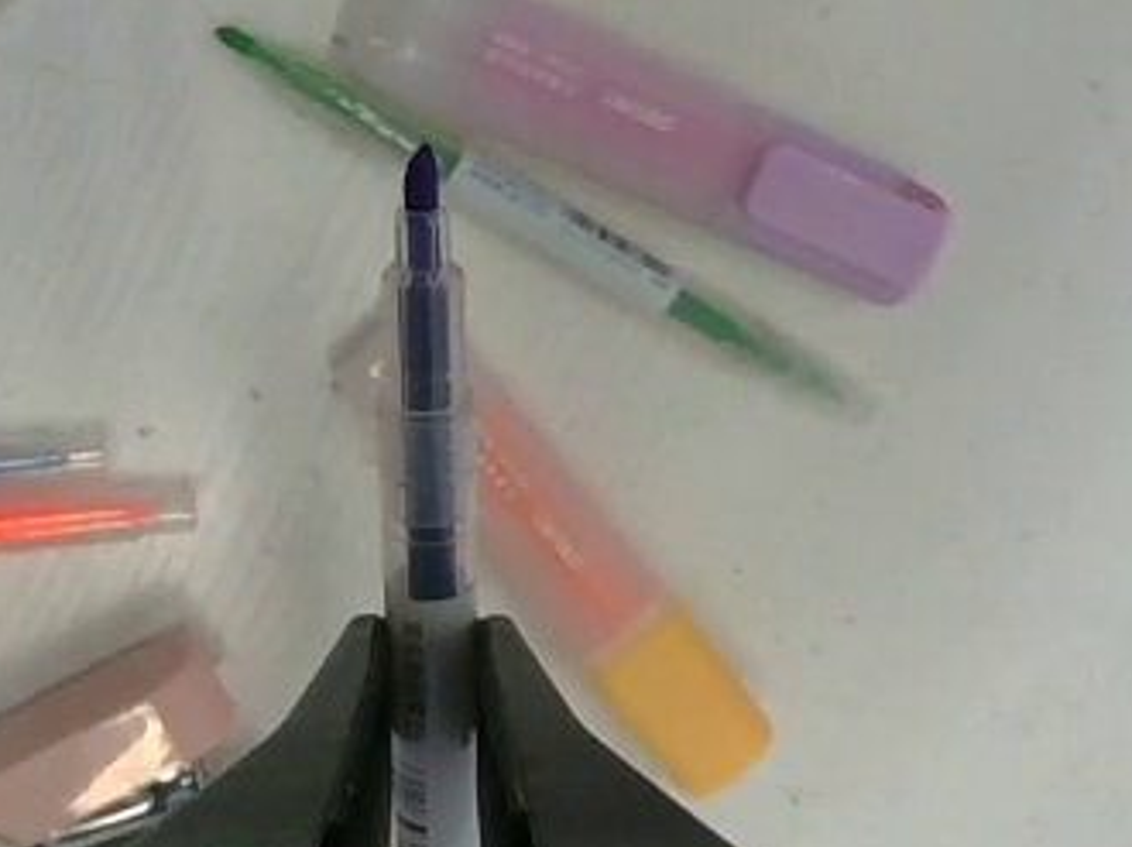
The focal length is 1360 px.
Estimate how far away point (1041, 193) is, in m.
0.269
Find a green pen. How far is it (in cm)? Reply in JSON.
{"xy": [481, 183], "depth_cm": 23.4}
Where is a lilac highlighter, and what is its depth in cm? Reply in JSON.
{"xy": [492, 63], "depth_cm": 22.5}
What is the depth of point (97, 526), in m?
0.239
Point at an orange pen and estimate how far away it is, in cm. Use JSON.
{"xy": [111, 509], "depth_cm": 23.9}
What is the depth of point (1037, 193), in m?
0.269
